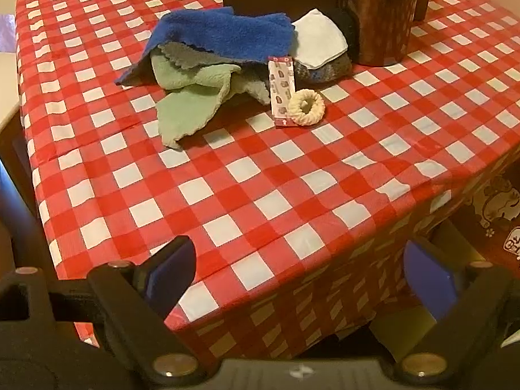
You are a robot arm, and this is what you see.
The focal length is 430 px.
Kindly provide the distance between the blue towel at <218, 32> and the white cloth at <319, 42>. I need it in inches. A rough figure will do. approx 5in
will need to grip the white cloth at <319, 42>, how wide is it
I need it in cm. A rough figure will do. Approximately 7cm.
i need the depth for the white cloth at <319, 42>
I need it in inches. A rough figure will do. The camera is 21in from the white cloth at <319, 42>.
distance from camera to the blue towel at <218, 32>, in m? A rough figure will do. Somewhere near 0.52m.
